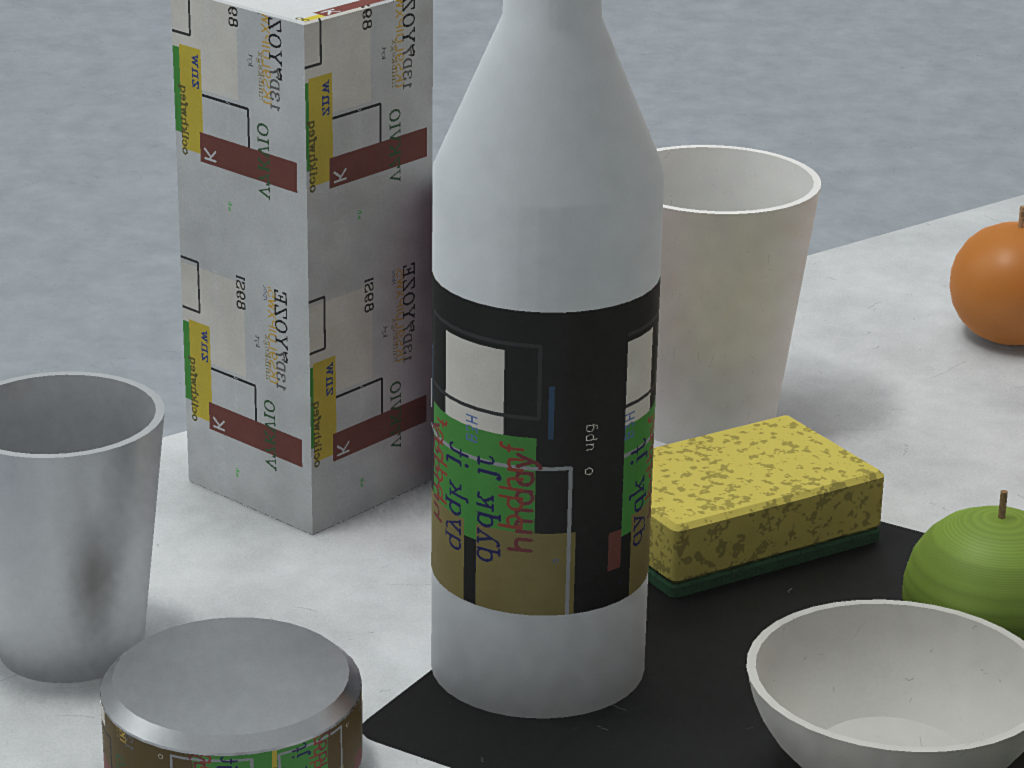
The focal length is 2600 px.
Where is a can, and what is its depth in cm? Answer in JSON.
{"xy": [233, 699], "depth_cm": 83.4}
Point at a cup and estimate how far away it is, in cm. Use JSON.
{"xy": [75, 520], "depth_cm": 87.8}
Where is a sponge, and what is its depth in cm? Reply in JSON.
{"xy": [755, 504], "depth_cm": 98.0}
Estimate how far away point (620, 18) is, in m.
5.209
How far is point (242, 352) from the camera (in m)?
1.013
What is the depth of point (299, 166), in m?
0.960
